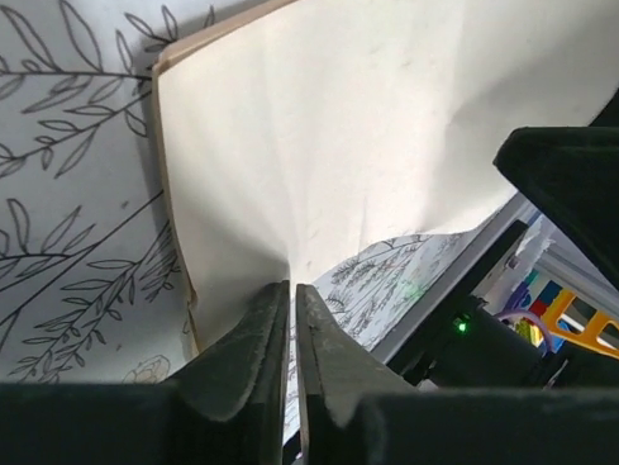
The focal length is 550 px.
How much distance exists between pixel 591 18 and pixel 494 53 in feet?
0.080

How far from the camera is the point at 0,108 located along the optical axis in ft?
0.205

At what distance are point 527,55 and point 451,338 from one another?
258mm

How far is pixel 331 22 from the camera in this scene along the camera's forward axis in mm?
97

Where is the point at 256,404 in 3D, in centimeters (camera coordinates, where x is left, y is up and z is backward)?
(0.8, -2.4, -7.7)

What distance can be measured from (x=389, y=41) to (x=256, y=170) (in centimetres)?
3.9

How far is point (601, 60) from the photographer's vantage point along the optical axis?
0.142 meters

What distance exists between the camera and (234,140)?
9.6cm

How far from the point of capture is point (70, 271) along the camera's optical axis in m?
0.087

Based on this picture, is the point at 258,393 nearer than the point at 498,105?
Yes

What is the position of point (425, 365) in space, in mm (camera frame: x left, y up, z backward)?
(-78, -89, -367)

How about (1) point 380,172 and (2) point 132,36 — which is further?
(1) point 380,172

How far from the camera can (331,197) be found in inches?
5.31

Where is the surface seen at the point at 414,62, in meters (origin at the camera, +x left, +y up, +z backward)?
(-0.024, 0.038, -0.123)

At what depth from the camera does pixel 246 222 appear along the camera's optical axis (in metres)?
0.114

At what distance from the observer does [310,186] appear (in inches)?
4.93

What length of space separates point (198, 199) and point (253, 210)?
0.059 ft

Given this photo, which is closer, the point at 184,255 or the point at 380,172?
the point at 184,255

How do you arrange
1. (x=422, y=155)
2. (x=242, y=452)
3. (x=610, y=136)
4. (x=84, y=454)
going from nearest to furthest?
(x=84, y=454) → (x=242, y=452) → (x=610, y=136) → (x=422, y=155)

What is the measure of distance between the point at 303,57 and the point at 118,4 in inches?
1.51

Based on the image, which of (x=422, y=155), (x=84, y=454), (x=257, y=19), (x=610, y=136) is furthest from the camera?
(x=422, y=155)

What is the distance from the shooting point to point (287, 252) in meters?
0.137

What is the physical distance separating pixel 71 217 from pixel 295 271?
0.074m
